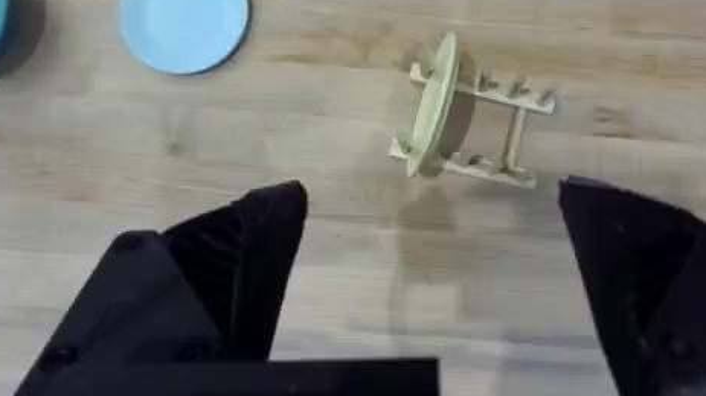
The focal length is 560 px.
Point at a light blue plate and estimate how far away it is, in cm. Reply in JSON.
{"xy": [183, 0], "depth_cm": 49.9}
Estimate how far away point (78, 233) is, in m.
0.482
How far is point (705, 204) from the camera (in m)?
0.476
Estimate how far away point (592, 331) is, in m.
0.465
